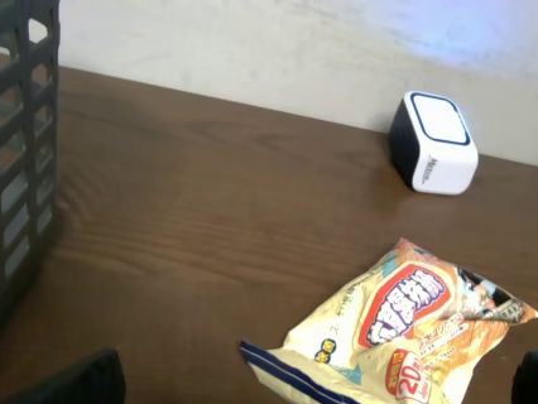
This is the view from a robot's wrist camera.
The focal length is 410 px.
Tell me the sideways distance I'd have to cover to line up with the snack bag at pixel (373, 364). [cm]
right 3.6 centimeters
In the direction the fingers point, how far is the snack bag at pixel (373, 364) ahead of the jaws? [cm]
12.0 centimeters
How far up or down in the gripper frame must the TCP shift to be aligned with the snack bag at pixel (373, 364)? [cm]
down 11.5 centimeters
